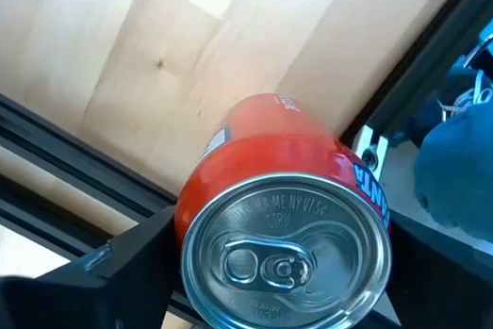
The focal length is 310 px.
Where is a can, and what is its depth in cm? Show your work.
Position in the image: (282, 217)
Edges: (175, 213), (387, 213)
Apparent size = 387 - 175 = 212 px
Actual size ~ 5.5 cm
Distance from the camera = focal length * actual size / apparent size = 310 * 5.5 / 212 = 8.0 cm
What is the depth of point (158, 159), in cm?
20.4
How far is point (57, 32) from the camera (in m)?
0.176
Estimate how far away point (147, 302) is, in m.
0.076
